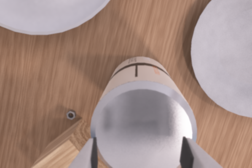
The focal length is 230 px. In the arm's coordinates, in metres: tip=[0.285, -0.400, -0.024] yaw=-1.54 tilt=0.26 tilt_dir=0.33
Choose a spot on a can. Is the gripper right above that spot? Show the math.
Can: pixel (141, 117)
Going straight down, the gripper lands at: (138, 132)
Offset right in the picture ≈ 0.002 m
Offset up in the picture ≈ 0.009 m
Picture right, in the arm's axes = (cos(yaw), sin(yaw)) = (cos(-1.54), sin(-1.54)) = (0.031, -1.000)
Picture up, in the arm's axes = (-sin(yaw), cos(yaw)) = (1.000, 0.031)
Move = offset right × picture right + offset up × picture up = 0.002 × (0.031, -1.000) + 0.009 × (1.000, 0.031) = (0.009, -0.002) m
Goal = tip + move = (0.285, -0.400) + (0.009, -0.002) = (0.294, -0.402) m
Length of the move = √(0.009² + (-0.002)²) = 0.009 m
Lined up (within 0.02 m)? 0.009 < 0.02, so yes
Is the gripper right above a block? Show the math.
Block: pixel (66, 147)
Going straight down, the gripper lands at: (138, 132)
Offset right in the picture ≈ -0.068 m
Offset up in the picture ≈ -0.050 m
Picture right, in the arm's axes = (cos(yaw), sin(yaw)) = (cos(-1.54), sin(-1.54)) = (0.031, -1.000)
Picture up, in the arm's axes = (-sin(yaw), cos(yaw)) = (1.000, 0.031)
Move = offset right × picture right + offset up × picture up = -0.068 × (0.031, -1.000) + (-0.050) × (1.000, 0.031) = (-0.052, 0.066) m
Goal = tip + move = (0.285, -0.400) + (-0.052, 0.066) = (0.233, -0.334) m
Length of the move = √((-0.052)² + 0.066²) = 0.084 m
Lined up (within 0.02 m)? 0.084 ≥ 0.02, so no
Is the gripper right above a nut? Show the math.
Nut: pixel (70, 117)
Going straight down, the gripper lands at: (138, 132)
Offset right in the picture ≈ -0.078 m
Offset up in the picture ≈ -0.041 m (measured parallel to the ground, though from here the point appears above the landing spot)
Picture right, in the arm's axes = (cos(yaw), sin(yaw)) = (cos(-1.54), sin(-1.54)) = (0.031, -1.000)
Picture up, in the arm's axes = (-sin(yaw), cos(yaw)) = (1.000, 0.031)
Move = offset right × picture right + offset up × picture up = -0.078 × (0.031, -1.000) + (-0.041) × (1.000, 0.031) = (-0.043, 0.077) m
Goal = tip + move = (0.285, -0.400) + (-0.043, 0.077) = (0.242, -0.323) m
Length of the move = √((-0.043)² + 0.077²) = 0.088 m
Lined up (within 0.02 m)? 0.088 ≥ 0.02, so no
